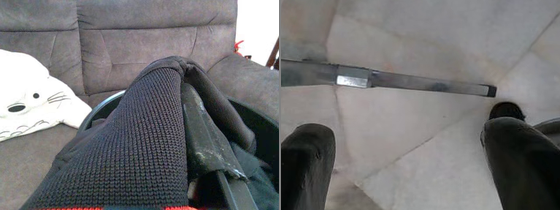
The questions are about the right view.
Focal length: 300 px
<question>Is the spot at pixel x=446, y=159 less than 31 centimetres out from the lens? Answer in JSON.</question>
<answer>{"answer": false}</answer>
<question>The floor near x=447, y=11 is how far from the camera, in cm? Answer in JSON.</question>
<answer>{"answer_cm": 62.3}</answer>
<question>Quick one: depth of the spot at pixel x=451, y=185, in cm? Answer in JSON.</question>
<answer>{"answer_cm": 65.0}</answer>
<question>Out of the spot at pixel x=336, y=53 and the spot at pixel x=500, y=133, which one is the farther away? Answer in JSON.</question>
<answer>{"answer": "spot at pixel x=336, y=53"}</answer>
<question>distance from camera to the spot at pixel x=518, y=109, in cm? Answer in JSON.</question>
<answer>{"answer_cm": 61.9}</answer>
